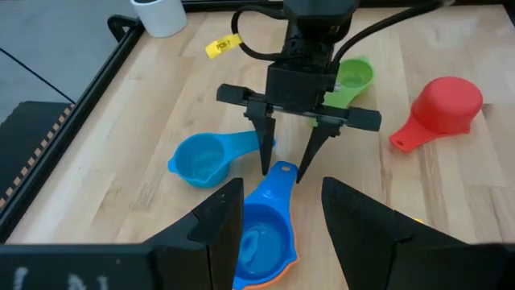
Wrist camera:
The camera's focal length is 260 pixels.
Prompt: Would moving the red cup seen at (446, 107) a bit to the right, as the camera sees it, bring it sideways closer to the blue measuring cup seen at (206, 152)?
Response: no

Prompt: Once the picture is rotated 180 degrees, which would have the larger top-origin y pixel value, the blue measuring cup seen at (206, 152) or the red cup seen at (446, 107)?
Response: the red cup

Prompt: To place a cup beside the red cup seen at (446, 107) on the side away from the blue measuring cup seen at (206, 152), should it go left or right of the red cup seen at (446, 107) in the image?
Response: right

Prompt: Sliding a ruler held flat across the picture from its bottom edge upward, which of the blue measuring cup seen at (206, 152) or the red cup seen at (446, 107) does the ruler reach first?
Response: the blue measuring cup

